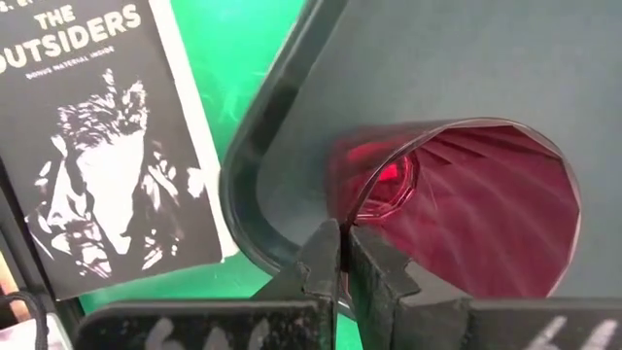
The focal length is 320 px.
How far away does point column 262, row 139 sit from the point where this was shot? Roughly is fine.
24 cm
What's the depth of point column 1, row 159 in this frame? Roughly is fine.
24 cm
What's the z-distance of point column 224, row 85 from the camera? Roughly is fine.
24 cm
Find which of point column 310, row 113 and point column 491, row 262 lies farther from the camera.
Point column 310, row 113
What depth does the camera see point column 197, row 249 at? Roughly is fine.
24 cm
